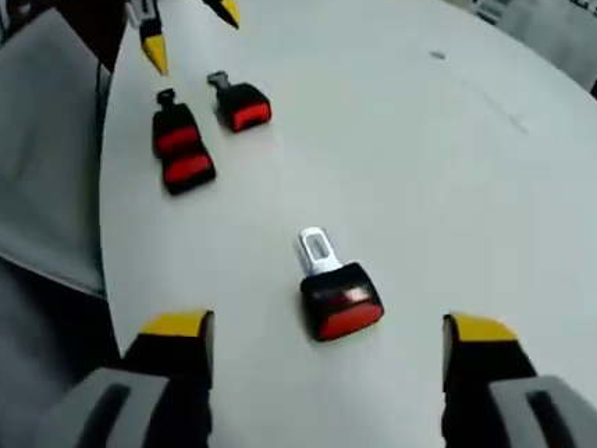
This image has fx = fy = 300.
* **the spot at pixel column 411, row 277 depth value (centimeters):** 23
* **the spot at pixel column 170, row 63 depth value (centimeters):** 43
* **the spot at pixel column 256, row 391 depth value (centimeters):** 18
